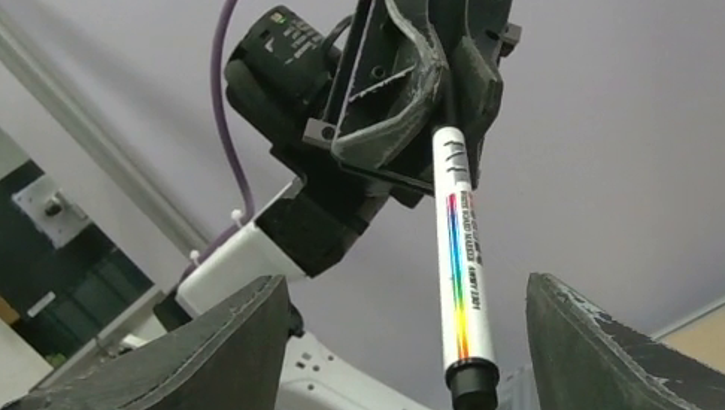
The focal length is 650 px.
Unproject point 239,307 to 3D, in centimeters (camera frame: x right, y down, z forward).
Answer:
(-2.1, 1.8, 11.4)

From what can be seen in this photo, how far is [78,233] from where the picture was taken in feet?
4.095

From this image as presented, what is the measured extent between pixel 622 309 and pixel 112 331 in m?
0.914

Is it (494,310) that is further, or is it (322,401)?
(494,310)

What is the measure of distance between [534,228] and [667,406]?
28.93 inches

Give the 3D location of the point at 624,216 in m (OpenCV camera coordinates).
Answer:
(0.314, 0.014, 0.754)

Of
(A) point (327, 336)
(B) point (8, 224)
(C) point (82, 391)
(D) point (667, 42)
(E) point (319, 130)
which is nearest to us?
(C) point (82, 391)

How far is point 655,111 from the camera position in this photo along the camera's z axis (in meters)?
0.692

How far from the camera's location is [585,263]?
0.790 meters

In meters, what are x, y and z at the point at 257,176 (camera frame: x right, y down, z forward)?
(-0.128, -0.036, 0.811)

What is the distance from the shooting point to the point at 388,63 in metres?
0.281

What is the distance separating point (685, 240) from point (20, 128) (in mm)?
883

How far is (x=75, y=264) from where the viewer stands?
4.223 feet

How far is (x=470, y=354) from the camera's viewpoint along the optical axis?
128mm

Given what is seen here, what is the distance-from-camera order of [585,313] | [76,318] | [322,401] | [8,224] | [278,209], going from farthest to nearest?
[76,318] > [8,224] > [322,401] > [278,209] > [585,313]

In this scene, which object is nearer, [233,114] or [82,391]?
[82,391]

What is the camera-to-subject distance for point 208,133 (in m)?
0.817

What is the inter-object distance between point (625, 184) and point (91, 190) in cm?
71.2

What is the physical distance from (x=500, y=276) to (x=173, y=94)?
465mm

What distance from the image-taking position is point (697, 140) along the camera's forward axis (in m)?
0.697

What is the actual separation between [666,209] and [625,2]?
0.250 metres

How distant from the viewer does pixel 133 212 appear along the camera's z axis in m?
0.934

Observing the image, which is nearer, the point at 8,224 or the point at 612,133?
the point at 612,133
